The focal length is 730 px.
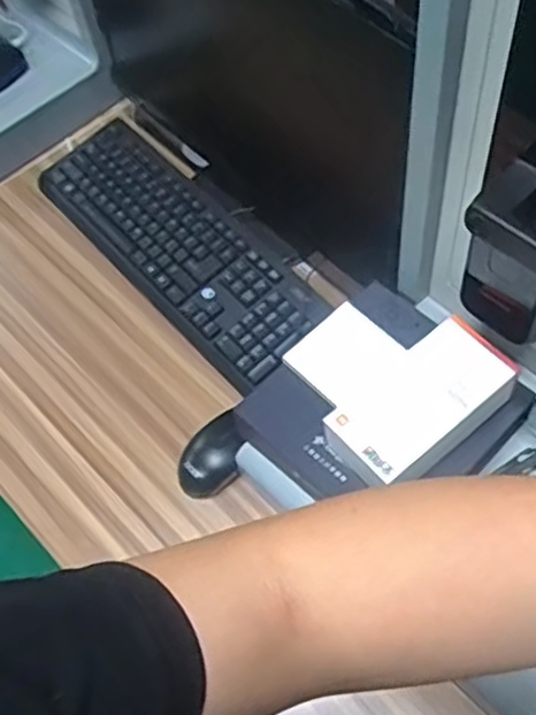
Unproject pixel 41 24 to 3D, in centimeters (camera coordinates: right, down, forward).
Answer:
(-31.3, -46.4, 110.2)

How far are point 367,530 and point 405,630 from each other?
38 mm

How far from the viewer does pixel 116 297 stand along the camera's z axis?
95.3cm

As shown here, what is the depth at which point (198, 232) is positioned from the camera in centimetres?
92.3

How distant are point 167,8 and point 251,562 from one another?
95.3cm

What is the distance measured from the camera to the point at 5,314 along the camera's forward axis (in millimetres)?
970

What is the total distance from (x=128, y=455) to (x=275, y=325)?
11.12 inches

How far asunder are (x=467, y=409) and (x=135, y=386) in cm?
49.3

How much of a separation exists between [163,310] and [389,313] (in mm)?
295

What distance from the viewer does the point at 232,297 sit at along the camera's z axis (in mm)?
871

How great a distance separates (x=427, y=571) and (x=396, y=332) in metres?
0.447

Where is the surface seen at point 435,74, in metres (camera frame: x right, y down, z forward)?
(0.123, -0.205, 0.540)

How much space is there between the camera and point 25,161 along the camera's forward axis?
1074 mm

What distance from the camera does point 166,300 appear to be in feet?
2.930

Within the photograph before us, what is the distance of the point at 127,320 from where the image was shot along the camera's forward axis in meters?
0.953

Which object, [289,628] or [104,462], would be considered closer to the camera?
[289,628]

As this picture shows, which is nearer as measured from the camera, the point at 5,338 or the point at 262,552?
the point at 262,552

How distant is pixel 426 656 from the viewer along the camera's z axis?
261 millimetres

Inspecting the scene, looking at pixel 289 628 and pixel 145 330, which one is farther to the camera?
pixel 145 330

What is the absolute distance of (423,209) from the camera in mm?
650

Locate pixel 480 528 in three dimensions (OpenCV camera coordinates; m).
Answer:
(0.078, 0.063, 0.258)
